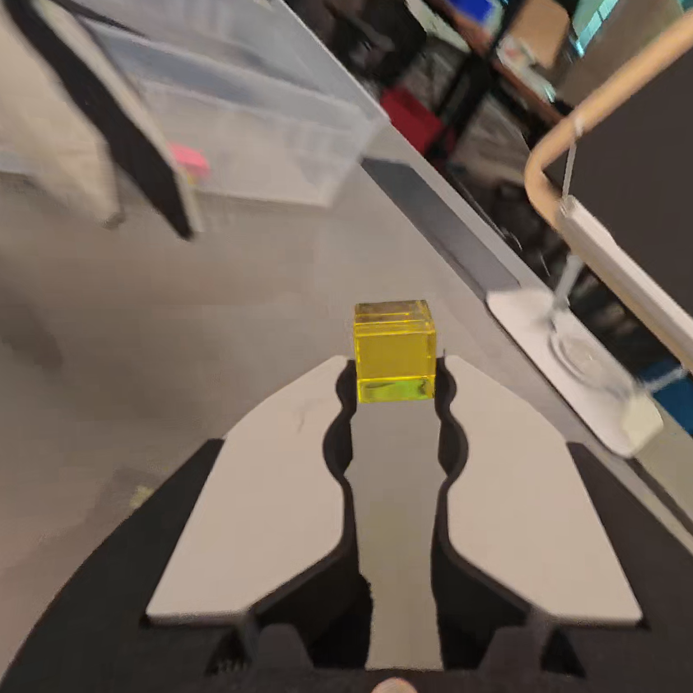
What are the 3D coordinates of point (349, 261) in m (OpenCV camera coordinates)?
(0.007, -0.076, 0.434)

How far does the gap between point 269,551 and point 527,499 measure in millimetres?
45

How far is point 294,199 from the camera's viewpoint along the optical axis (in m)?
0.46

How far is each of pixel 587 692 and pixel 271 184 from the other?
1.426 feet

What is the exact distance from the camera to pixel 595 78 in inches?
192.86

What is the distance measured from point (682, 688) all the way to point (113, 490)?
221 mm

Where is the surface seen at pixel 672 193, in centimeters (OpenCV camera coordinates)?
(27.1, -12.5, 35.9)

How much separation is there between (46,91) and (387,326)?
0.355 feet

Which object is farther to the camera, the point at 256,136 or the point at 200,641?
the point at 256,136

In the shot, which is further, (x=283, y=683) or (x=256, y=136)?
(x=256, y=136)

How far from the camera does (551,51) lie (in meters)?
2.39

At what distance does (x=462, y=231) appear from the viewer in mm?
607

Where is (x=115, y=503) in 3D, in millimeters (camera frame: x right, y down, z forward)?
(-101, 71, 207)

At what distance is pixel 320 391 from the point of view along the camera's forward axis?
10.9cm

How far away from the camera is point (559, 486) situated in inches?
3.01

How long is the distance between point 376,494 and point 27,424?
175 millimetres

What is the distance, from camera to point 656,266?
0.35 m

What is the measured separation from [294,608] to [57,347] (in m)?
0.23

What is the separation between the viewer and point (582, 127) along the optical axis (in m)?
0.41

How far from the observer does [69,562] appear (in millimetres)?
185
